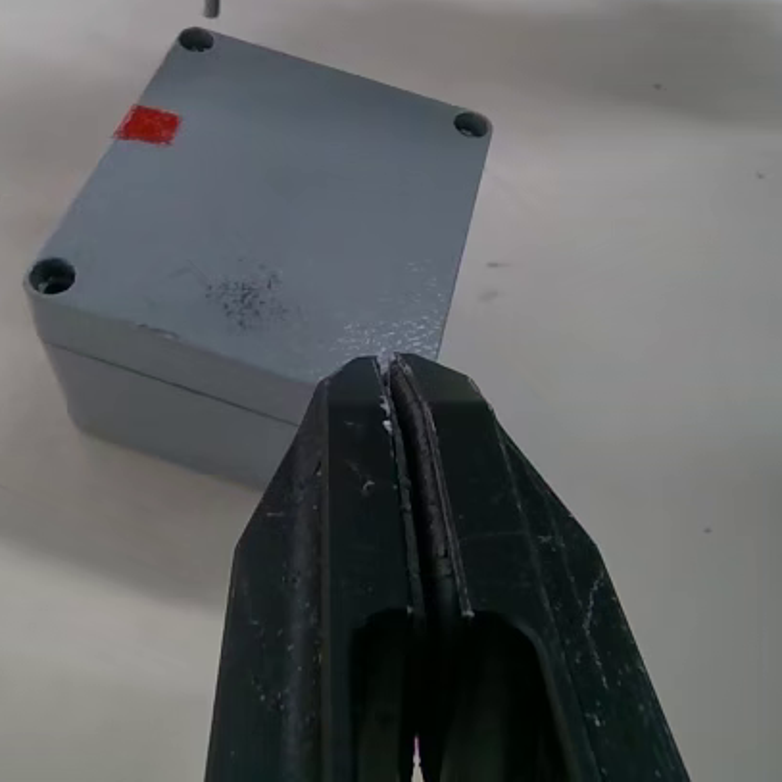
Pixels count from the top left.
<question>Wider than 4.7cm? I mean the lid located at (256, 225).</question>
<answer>yep</answer>
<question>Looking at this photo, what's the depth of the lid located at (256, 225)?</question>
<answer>13.6cm</answer>
